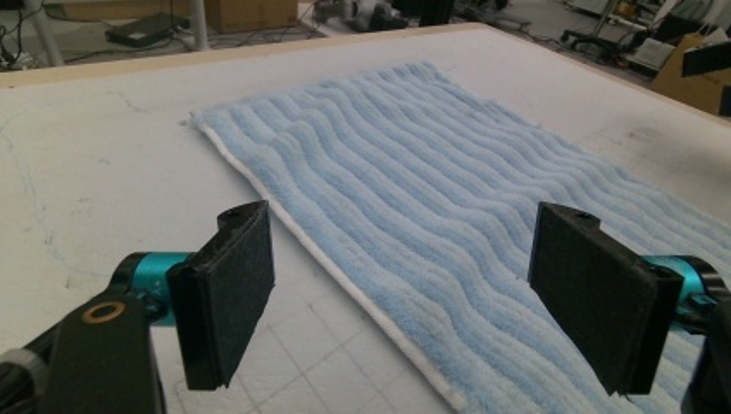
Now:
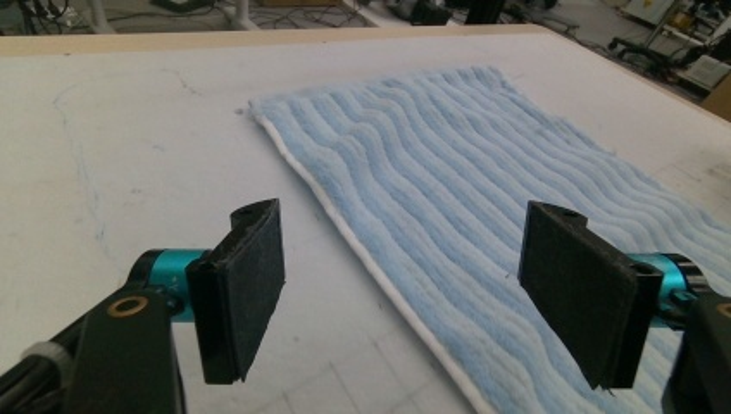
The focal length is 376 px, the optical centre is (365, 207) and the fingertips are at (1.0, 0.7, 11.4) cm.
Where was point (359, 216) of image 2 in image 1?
[294, 200]
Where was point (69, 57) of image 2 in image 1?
[14, 90]
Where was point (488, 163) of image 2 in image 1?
[420, 145]
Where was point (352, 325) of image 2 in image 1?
[288, 292]
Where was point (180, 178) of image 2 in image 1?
[126, 186]
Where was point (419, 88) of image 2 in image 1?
[354, 86]
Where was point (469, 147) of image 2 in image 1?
[402, 133]
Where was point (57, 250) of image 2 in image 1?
[7, 258]
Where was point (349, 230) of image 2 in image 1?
[284, 212]
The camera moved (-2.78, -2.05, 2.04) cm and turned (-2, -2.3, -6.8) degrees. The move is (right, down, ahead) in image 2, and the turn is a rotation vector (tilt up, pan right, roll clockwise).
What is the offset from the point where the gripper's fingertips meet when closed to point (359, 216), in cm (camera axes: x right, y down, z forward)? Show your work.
In image 1: (294, 200)
Lens distortion: small
Corrected for the turn = (294, 200) rotated by (2, 2.3, 6.8) degrees = (311, 180)
Shift in x = 311 - 359 = -48 px
Pixels from centre = 311 - 365 = -54 px
Depth = (focal length * move right - pixels from centre * move ahead) / shift = (376 * (-2.78) - (-54) * 2.04) / (-48) = (-1045.28 - (-110.16)) / (-48) = -935.12 / (-48) = 19.5 cm
Right of the camera = (x - centre x) * depth / focal length = (359 - 365) * 19.5 / 376 = -0.3 cm
Down from the camera = (y - centre y) * depth / focal length = (216 - 207) * 19.5 / 376 = 0.5 cm
Offset = (right, down, depth) - fingertips = (-0.3, 0.5, 19.5) - (1.0, 0.7, 11.4) = (-1.3, -0.2, 8.1) cm
Between the fingers? no
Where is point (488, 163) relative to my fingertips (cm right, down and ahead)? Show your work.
In image 1: (420, 145)
Lens distortion: small
Corrected for the turn = (420, 145) rotated by (2, 2.3, 6.8) degrees = (444, 139)
Shift in x = 444 - 488 = -44 px
Pixels from centre = 444 - 365 = 79 px
Depth = (focal length * move right - pixels from centre * move ahead) / shift = (376 * (-2.78) - 79 * 2.04) / (-44) = (-1045.28 - 161.16) / (-44) = -1206.44 / (-44) = 27.4 cm
Right of the camera = (x - centre x) * depth / focal length = (488 - 365) * 27.4 / 376 = 9.0 cm
Down from the camera = (y - centre y) * depth / focal length = (163 - 207) * 27.4 / 376 = -3.2 cm
Offset = (right, down, depth) - fingertips = (9.0, -3.2, 27.4) - (1.0, 0.7, 11.4) = (8.0, -3.9, 16.0) cm
Between the fingers? no
